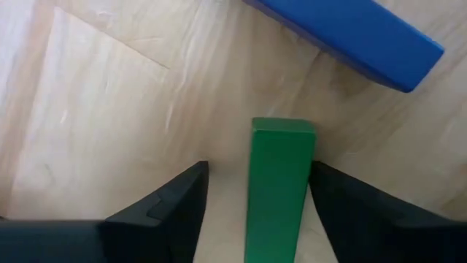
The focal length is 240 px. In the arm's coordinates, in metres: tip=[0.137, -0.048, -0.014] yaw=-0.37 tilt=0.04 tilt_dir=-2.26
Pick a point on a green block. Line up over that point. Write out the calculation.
Green block: at (279, 175)
Spot straight below the gripper: (257, 175)
Error right in the picture: about 0.007 m
Error up in the picture: about 0.009 m
Picture right, in the arm's axes = (cos(yaw), sin(yaw)) = (cos(-0.37), sin(-0.37)) = (0.932, -0.362)
Picture up, in the arm's axes = (-sin(yaw), cos(yaw)) = (0.362, 0.932)
Move = error right * picture right + error up * picture up = 0.007 * (0.932, -0.362) + 0.009 * (0.362, 0.932) = (0.010, 0.006) m
Goal = tip + move = (0.137, -0.048) + (0.010, 0.006) = (0.147, -0.042) m
Distance to move = sqrt(0.010^2 + 0.006^2) = 0.012 m
Lined up before moving (within 0.02 m)? 0.012 < 0.02, so yes
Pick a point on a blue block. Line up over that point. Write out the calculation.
Blue block: at (350, 33)
Spot straight below the gripper: (257, 175)
Error right in the picture: about 0.023 m
Error up in the picture: about 0.060 m
Picture right, in the arm's axes = (cos(yaw), sin(yaw)) = (cos(-0.37), sin(-0.37)) = (0.932, -0.362)
Picture up, in the arm's axes = (-sin(yaw), cos(yaw)) = (0.362, 0.932)
Move = error right * picture right + error up * picture up = 0.023 * (0.932, -0.362) + 0.060 * (0.362, 0.932) = (0.043, 0.048) m
Goal = tip + move = (0.137, -0.048) + (0.043, 0.048) = (0.180, 0.000) m
Distance to move = sqrt(0.043^2 + 0.048^2) = 0.064 m
Lined up before moving (within 0.02 m)? 0.064 >= 0.02, so no
